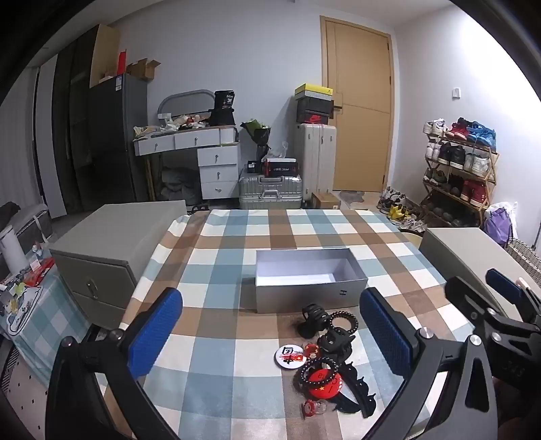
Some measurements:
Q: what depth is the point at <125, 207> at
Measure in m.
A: 0.638 meters.
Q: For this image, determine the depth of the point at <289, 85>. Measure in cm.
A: 174.0 centimeters.
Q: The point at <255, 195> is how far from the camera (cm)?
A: 155.6 centimeters.
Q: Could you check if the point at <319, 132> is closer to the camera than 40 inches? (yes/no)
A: No.
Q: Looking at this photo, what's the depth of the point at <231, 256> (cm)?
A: 47.6 centimeters.
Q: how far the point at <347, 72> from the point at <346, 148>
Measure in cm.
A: 90.8 centimeters.
